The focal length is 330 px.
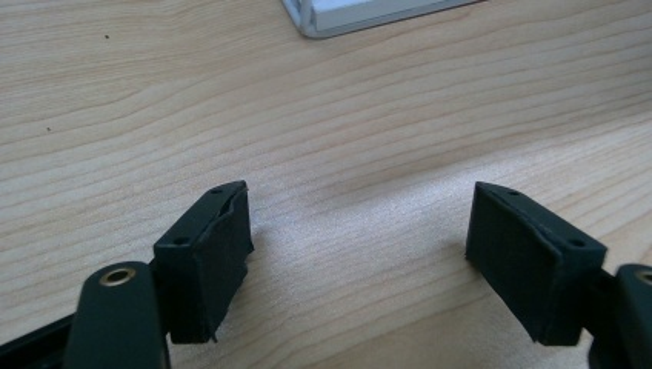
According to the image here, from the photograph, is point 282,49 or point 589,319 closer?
point 589,319

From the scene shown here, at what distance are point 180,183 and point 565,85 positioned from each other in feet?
0.53

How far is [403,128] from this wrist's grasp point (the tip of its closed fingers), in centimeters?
4.0

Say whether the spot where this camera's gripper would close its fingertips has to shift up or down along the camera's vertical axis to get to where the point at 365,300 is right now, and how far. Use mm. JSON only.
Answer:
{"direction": "down", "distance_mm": 27}

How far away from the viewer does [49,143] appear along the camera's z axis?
4.99 inches

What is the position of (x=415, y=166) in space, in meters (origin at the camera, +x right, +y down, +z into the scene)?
(0.033, -0.007, 0.121)

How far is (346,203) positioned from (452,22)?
0.11 metres

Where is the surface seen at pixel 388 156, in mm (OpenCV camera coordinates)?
(23, -11, 124)

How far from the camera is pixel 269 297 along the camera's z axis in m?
0.10

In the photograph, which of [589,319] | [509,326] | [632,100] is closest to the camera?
[589,319]

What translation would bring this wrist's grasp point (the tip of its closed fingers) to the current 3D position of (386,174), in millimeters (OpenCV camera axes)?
(12, -11, 6)

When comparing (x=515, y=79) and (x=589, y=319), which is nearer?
(x=589, y=319)

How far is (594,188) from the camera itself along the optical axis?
117 mm

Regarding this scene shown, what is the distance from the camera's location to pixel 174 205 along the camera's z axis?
11.4cm

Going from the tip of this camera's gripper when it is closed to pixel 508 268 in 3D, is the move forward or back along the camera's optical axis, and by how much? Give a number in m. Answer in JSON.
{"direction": "back", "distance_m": 0.038}

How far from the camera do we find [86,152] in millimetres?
125

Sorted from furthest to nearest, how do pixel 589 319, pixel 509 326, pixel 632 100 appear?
pixel 632 100 → pixel 509 326 → pixel 589 319

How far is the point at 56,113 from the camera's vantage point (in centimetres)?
13.4

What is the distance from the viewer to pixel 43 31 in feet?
0.52

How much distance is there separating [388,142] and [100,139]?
0.363ft

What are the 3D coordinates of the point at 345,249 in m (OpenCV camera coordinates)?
(0.006, 0.021, 0.106)

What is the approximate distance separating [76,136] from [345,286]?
0.12 metres

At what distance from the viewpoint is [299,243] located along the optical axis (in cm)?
10.7

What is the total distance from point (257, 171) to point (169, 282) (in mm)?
61

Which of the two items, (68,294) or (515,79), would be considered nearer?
(68,294)

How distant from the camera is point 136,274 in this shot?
0.06m
